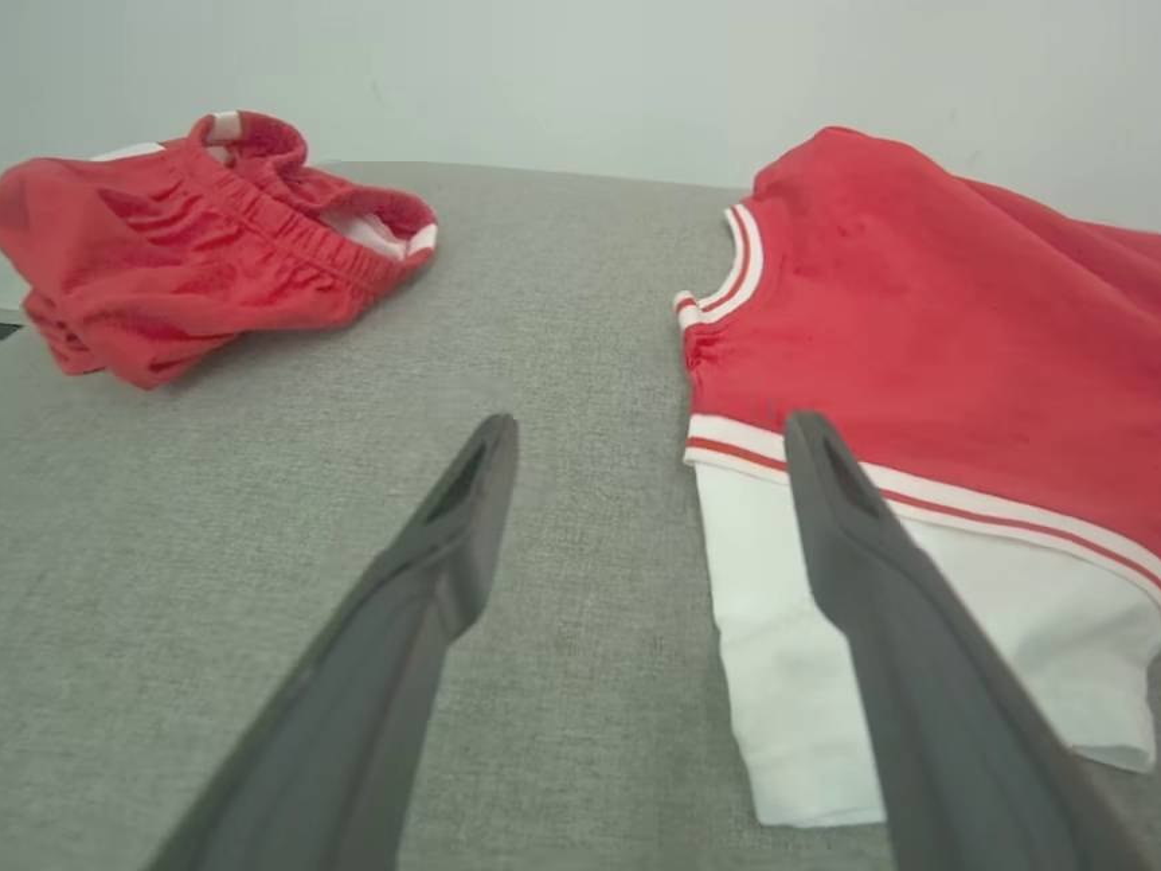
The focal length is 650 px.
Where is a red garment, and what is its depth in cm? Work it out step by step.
Position in the image: (174, 243)
Opposite edges: (29, 294), (360, 185)
Apparent size = √((360 - 29)² + (294 - 185)²) = 348 px
Real size ≈ 14.4 cm
Distance = focal length · real size / apparent size = 650 · 14.4 / 348 = 26.9 cm
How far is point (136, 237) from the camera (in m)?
0.245
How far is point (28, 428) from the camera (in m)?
0.241
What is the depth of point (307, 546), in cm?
20.5
